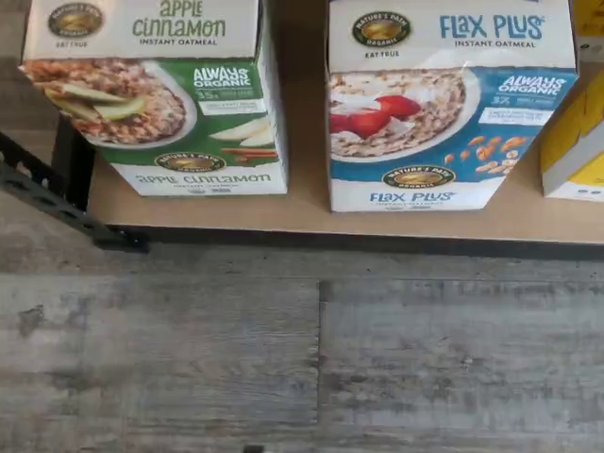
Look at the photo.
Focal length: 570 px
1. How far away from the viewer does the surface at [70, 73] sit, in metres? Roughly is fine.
roughly 0.30 metres
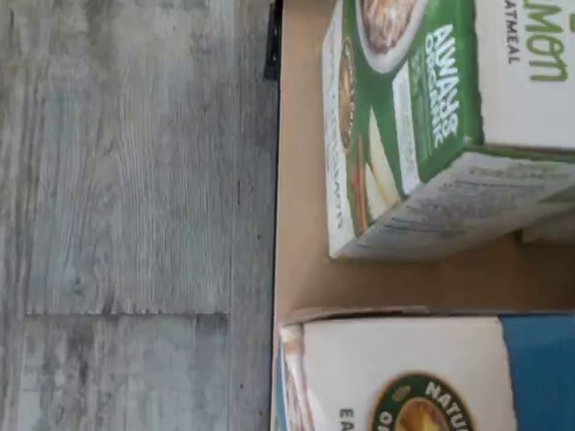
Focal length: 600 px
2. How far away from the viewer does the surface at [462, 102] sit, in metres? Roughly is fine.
roughly 0.14 metres
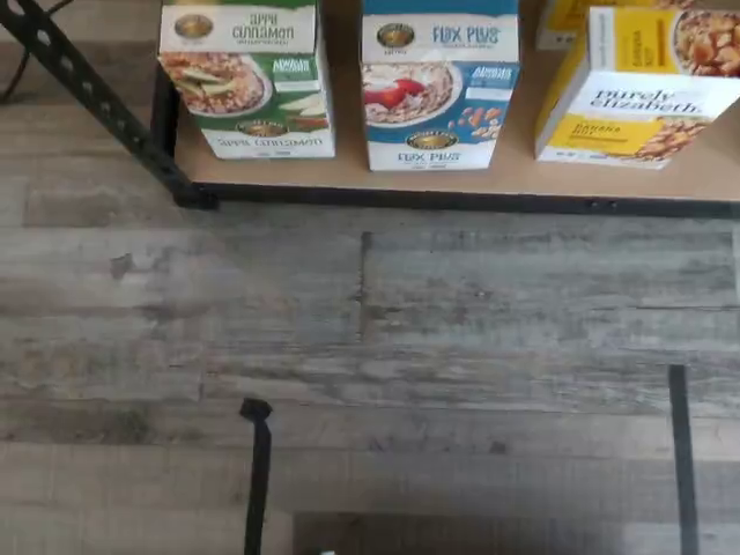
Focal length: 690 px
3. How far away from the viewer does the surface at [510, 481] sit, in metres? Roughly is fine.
roughly 0.76 metres
